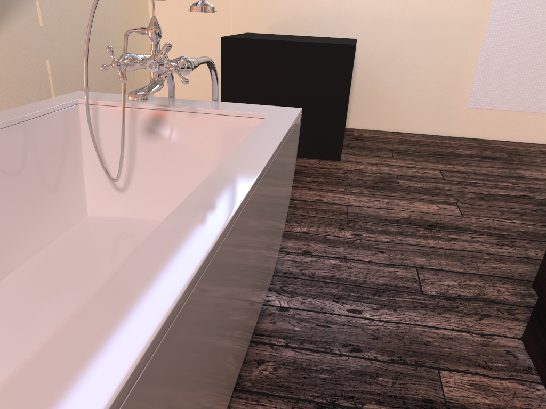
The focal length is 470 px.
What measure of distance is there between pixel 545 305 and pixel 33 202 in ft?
4.92

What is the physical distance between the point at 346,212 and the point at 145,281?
202 centimetres

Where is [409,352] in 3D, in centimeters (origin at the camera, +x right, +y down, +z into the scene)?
(43, 41, 148)

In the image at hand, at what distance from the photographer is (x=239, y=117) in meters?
1.47

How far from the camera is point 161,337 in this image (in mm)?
475

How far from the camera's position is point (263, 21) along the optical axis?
4.07 meters

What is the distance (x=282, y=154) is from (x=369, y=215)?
1.34 metres

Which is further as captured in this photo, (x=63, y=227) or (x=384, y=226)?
(x=384, y=226)

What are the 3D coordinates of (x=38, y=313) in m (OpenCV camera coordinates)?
(-0.54, 0.21, 1.09)

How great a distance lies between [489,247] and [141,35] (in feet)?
11.1

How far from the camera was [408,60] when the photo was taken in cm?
400

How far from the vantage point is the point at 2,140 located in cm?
121

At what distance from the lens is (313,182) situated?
290 centimetres

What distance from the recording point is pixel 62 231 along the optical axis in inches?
57.1

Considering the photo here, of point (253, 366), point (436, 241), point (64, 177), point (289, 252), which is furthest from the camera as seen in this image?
point (436, 241)

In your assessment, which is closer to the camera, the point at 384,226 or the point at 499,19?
the point at 384,226

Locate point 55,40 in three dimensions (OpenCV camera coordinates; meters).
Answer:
(-1.36, -1.14, 2.94)

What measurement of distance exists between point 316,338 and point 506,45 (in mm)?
3416

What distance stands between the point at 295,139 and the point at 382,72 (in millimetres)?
2916

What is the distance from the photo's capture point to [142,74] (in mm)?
4199

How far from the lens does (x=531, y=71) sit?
3.87 metres

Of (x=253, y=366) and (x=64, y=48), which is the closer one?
(x=253, y=366)

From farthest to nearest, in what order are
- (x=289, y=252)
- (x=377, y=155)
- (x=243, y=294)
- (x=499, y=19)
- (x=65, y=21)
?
(x=499, y=19), (x=377, y=155), (x=65, y=21), (x=289, y=252), (x=243, y=294)
